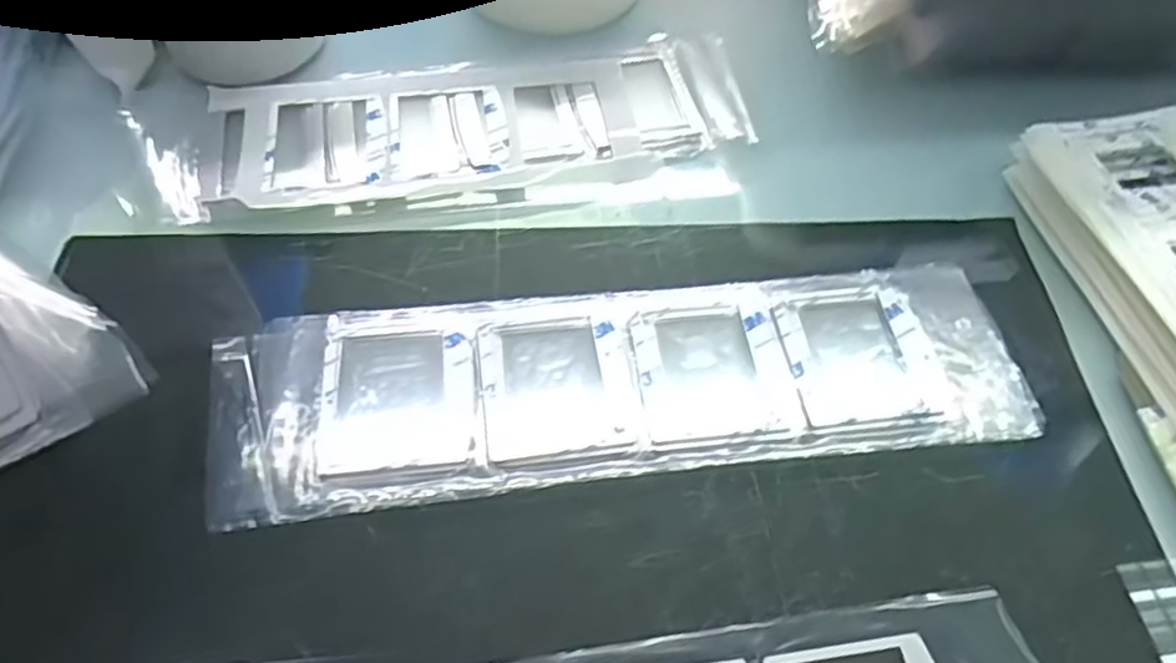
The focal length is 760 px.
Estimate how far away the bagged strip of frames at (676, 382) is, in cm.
32.6
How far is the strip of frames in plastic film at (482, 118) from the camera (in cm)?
41.1
